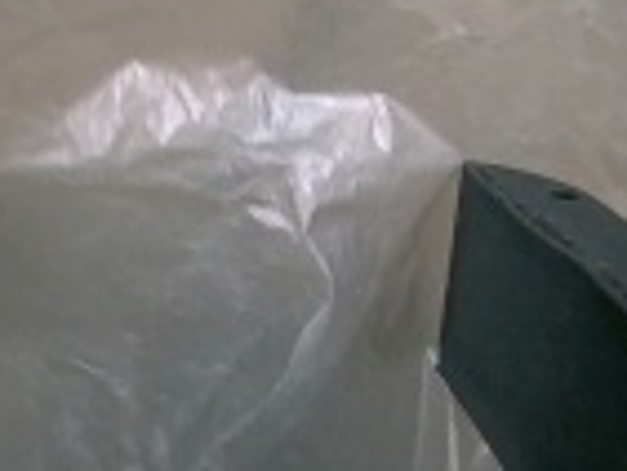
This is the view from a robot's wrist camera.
**Question:** How far is the spot at (406, 464) from me, looking through this camera?
[A] 0.619 m
[B] 0.064 m
[C] 0.290 m
[D] 0.136 m
**Answer:** [D] 0.136 m

**Question:** Range to the spot at (331, 95)?
[A] 0.125 m
[B] 0.255 m
**Answer:** [A] 0.125 m

**Question:** Please report the distance between the lens and the spot at (148, 144).
[A] 0.187 m
[B] 0.071 m
[C] 0.044 m
[D] 0.115 m
**Answer:** [D] 0.115 m

**Question:** What's the camera depth reading for the spot at (544, 19)?
[A] 0.133 m
[B] 0.242 m
[C] 0.040 m
[D] 0.073 m
**Answer:** [A] 0.133 m

**Question:** Where along the depth axis is the spot at (68, 211), counting from the camera?
[A] 0.057 m
[B] 0.116 m
[C] 0.081 m
[D] 0.165 m
**Answer:** [B] 0.116 m

